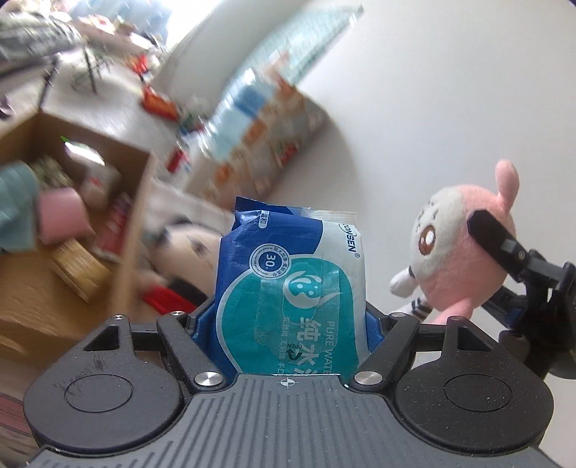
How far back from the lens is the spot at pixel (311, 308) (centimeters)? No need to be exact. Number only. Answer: 11
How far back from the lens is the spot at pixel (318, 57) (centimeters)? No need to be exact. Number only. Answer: 114
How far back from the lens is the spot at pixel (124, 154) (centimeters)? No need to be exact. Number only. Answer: 39
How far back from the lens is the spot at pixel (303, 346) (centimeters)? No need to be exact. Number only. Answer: 10
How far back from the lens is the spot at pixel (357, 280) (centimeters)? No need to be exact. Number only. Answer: 11
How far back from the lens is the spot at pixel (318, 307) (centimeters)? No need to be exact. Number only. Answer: 11
